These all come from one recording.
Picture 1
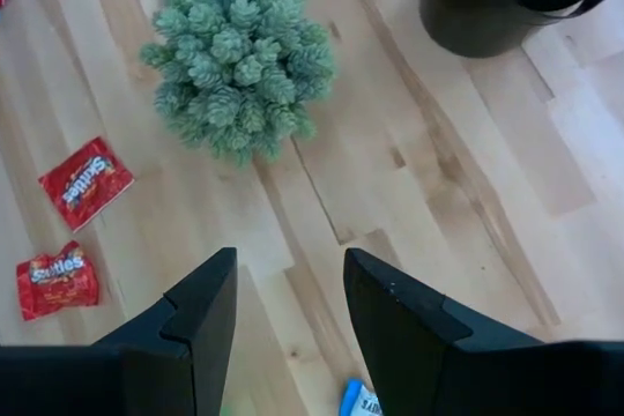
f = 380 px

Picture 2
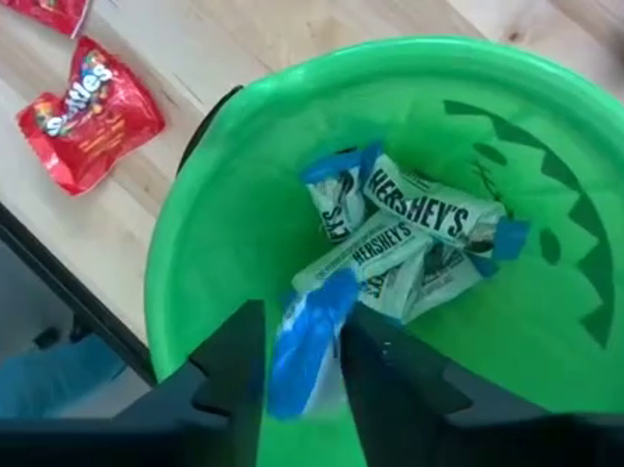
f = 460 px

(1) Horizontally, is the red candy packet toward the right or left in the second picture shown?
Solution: left
